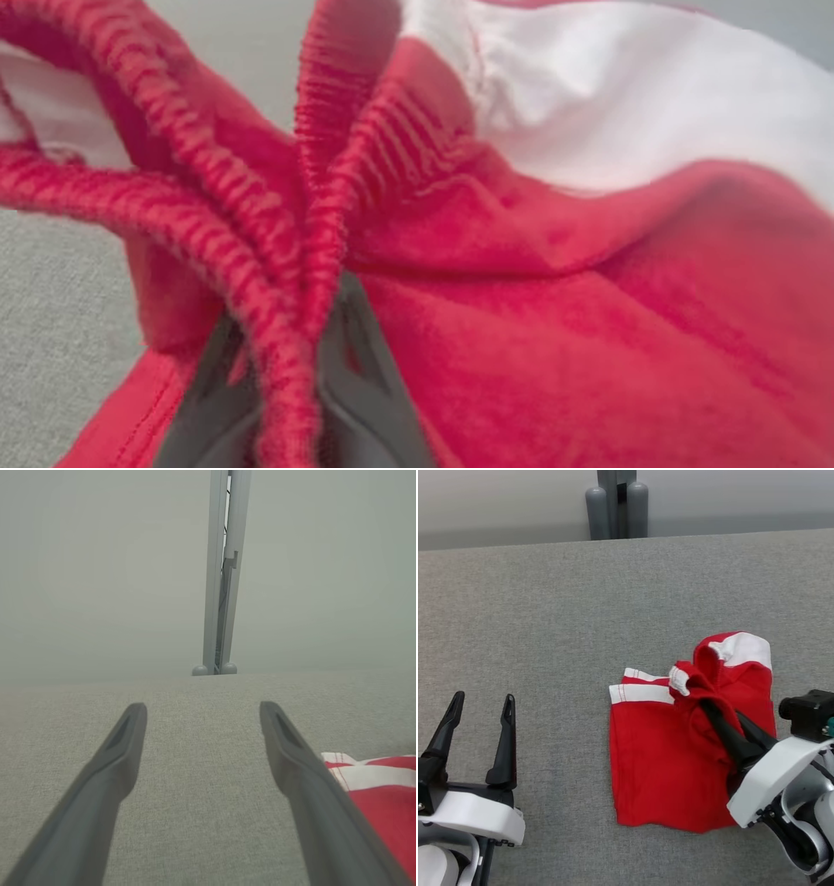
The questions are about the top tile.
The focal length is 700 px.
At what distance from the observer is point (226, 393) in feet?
0.252

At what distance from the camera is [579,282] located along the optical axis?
132 millimetres

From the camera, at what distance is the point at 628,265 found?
0.451 ft

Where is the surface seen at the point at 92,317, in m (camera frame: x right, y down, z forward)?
(-0.116, 0.031, 0.235)

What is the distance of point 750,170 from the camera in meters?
0.140

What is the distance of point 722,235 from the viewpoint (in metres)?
0.139

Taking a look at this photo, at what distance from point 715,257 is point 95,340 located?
0.622ft

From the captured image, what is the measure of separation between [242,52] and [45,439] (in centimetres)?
22.7

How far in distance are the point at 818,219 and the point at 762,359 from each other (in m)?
0.028

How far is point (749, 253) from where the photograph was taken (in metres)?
0.138

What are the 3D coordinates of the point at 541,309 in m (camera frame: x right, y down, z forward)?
(0.021, 0.013, 0.129)

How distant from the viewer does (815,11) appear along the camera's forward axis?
10.98 inches

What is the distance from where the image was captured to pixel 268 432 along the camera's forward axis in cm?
7.4

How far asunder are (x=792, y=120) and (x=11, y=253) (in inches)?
10.84

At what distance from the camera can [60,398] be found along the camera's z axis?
213mm

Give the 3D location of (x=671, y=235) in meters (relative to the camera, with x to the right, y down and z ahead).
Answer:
(0.046, 0.000, 0.139)
